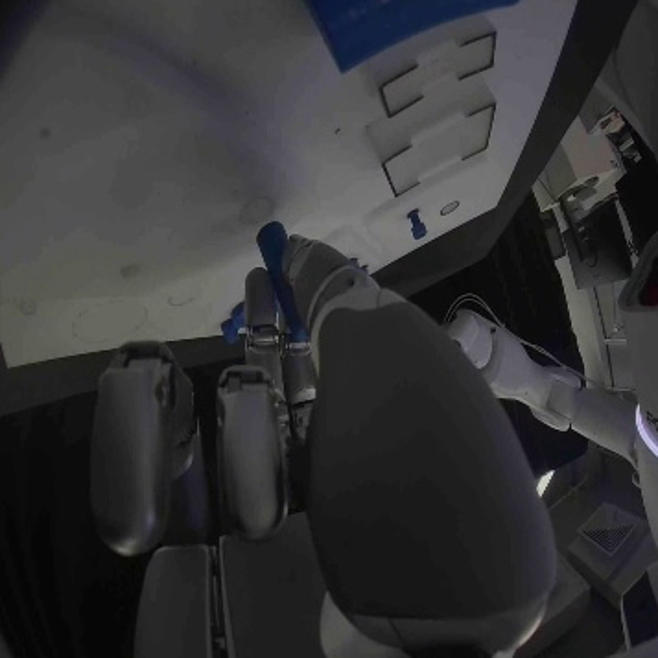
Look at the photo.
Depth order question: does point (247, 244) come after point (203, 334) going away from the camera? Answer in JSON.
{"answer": false}

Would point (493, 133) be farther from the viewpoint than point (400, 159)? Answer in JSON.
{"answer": true}

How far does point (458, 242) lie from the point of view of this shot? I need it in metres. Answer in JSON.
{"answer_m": 0.394}

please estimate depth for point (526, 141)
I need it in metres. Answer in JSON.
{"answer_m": 0.157}

